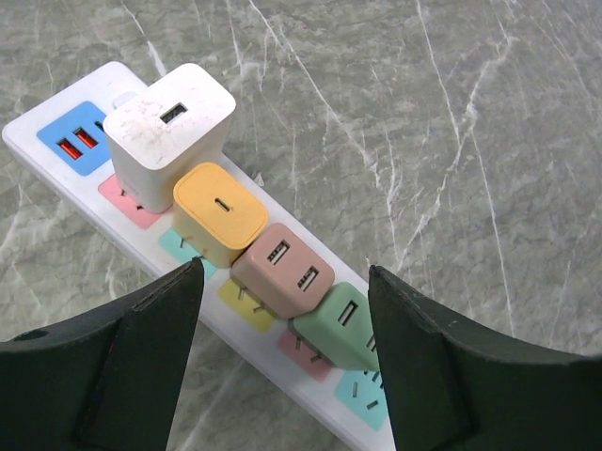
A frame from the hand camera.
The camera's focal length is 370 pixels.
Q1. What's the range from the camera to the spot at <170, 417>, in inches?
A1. ~4.5 inches

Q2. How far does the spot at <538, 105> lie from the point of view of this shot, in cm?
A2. ~39.6 centimeters

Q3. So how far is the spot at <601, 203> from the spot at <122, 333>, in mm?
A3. ~466 millimeters

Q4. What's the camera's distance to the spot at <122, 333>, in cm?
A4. ~8.3 centimeters

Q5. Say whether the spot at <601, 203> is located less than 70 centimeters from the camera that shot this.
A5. yes

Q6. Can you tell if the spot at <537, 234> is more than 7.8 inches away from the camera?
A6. yes

